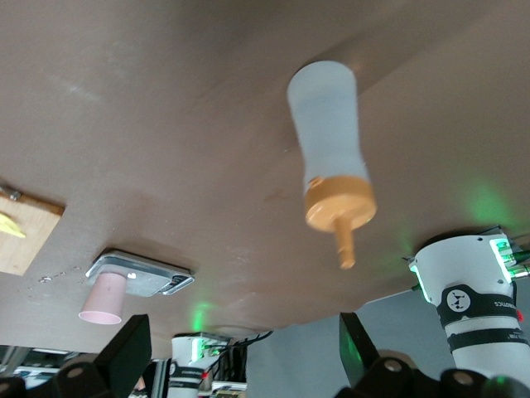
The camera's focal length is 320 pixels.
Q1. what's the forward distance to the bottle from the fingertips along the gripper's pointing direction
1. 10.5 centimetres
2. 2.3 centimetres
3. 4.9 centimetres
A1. 1. 10.5 centimetres

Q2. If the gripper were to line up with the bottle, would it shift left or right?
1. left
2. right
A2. 2. right

